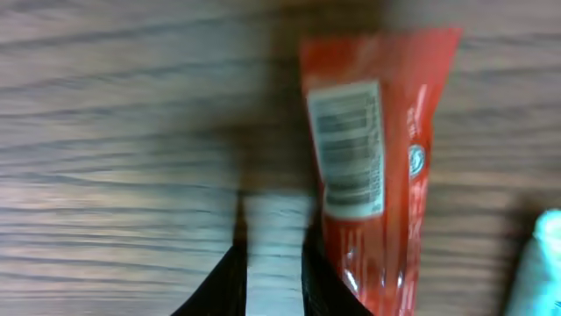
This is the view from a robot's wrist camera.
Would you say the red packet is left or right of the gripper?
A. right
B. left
A
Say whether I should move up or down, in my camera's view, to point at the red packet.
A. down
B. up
B
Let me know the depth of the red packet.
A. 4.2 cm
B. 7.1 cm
B
